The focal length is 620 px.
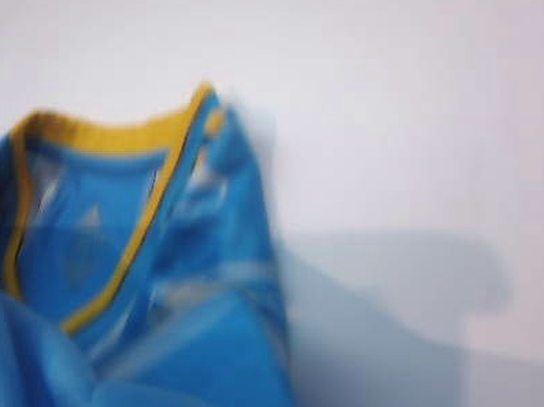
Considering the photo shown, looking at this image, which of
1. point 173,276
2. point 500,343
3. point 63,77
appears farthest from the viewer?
point 63,77

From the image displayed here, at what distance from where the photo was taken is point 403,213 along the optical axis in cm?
24.3

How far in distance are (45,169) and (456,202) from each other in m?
0.23

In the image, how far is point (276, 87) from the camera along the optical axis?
291mm

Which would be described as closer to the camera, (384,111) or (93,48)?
(384,111)

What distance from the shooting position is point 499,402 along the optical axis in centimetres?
20.8

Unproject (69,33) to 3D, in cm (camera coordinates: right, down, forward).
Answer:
(-12.9, -10.8, 38.5)

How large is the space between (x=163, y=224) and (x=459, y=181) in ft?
0.44

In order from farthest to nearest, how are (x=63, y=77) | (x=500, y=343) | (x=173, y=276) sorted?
(x=63, y=77), (x=173, y=276), (x=500, y=343)

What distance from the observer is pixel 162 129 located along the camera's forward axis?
0.32 m

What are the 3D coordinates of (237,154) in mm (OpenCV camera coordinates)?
(-16, -22, 283)

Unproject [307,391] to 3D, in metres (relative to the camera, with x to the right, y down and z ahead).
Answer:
(0.013, 0.071, 0.240)

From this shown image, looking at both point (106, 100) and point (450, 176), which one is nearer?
point (450, 176)

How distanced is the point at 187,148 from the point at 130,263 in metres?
0.06

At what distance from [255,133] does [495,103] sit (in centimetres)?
10.3

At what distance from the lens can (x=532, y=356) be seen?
0.21m

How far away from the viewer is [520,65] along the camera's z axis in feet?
0.78

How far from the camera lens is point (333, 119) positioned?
0.27 metres

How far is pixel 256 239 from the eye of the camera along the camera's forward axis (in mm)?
265

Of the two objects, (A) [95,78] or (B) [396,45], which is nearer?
(B) [396,45]

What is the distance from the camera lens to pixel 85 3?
38.7 centimetres

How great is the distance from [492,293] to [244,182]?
111 mm

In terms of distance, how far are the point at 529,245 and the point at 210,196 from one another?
0.436 feet
